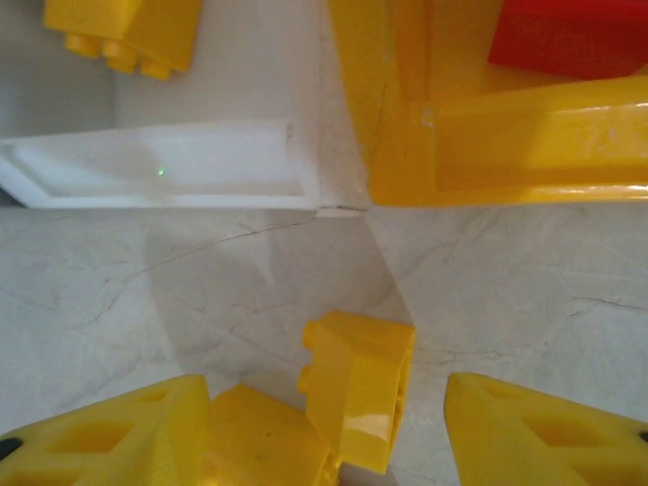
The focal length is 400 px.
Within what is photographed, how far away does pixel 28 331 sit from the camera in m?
0.191

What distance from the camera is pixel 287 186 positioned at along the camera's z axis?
99 millimetres

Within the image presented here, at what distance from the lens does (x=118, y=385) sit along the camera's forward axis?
0.174m

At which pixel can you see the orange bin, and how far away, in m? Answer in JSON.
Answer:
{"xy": [506, 143], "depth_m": 0.076}

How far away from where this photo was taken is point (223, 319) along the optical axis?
5.99 inches

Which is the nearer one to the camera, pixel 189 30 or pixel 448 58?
pixel 448 58

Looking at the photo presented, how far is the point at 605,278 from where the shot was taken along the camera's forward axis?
0.355ft

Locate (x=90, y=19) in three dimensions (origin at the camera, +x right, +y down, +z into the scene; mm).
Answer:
(-68, -67, 117)

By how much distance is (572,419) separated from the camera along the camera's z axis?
6.9cm

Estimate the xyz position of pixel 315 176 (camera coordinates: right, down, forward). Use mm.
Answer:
(-1, -16, 92)

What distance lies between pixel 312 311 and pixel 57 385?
0.456 ft

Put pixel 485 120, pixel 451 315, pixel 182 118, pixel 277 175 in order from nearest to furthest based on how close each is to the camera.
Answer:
pixel 485 120 < pixel 277 175 < pixel 451 315 < pixel 182 118

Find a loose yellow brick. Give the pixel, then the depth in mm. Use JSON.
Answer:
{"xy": [359, 390], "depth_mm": 103}

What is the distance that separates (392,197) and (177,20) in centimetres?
9.8

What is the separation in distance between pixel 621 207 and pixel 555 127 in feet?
0.171

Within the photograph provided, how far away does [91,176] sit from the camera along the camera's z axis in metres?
0.117

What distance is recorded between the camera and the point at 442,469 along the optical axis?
12.8 cm

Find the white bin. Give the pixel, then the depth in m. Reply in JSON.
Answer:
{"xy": [162, 167], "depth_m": 0.106}

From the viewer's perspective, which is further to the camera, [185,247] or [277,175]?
[185,247]

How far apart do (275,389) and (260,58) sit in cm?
11.8
